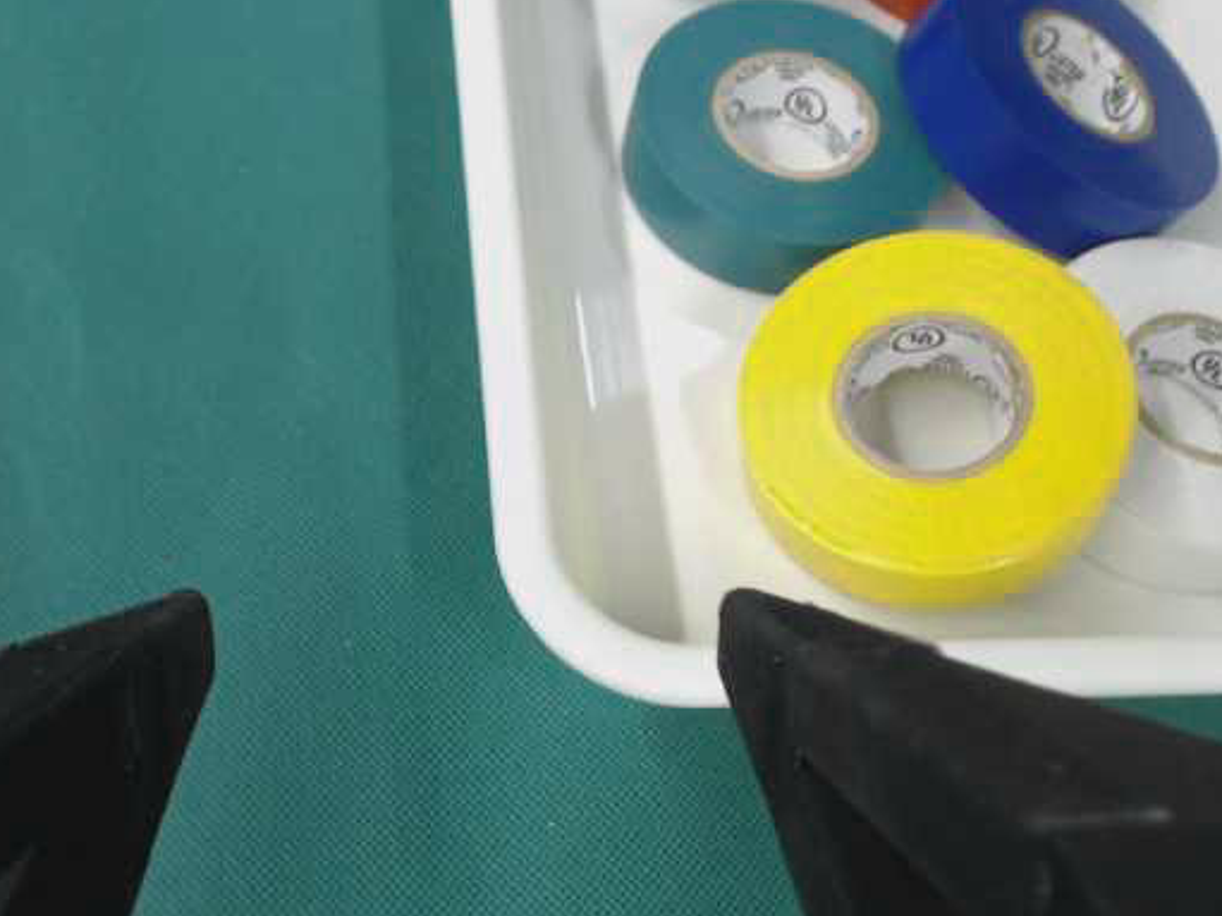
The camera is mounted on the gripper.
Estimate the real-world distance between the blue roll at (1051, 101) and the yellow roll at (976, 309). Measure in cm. 5.8 cm
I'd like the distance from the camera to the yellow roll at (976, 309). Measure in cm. 30.2 cm
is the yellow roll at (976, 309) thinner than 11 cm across yes
